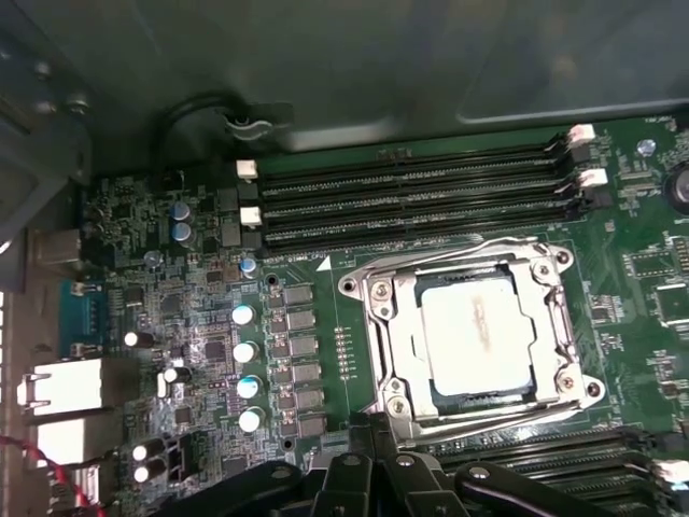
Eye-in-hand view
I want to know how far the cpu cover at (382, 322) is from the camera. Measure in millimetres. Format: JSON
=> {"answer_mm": 173}
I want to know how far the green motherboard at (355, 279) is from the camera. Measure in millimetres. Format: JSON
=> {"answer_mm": 181}
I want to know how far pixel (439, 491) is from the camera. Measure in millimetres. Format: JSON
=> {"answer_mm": 92}
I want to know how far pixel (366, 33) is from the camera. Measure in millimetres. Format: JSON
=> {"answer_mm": 132}
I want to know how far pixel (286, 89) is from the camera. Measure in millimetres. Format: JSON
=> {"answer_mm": 154}
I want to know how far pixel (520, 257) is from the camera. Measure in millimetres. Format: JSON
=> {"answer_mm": 180}
